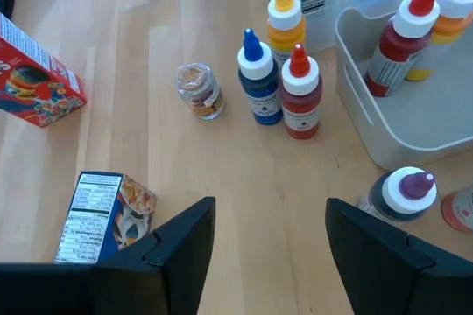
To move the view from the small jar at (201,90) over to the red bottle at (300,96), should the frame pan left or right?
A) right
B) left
A)
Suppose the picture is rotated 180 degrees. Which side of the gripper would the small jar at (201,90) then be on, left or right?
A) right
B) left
A)
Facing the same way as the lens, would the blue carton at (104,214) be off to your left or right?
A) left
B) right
A)
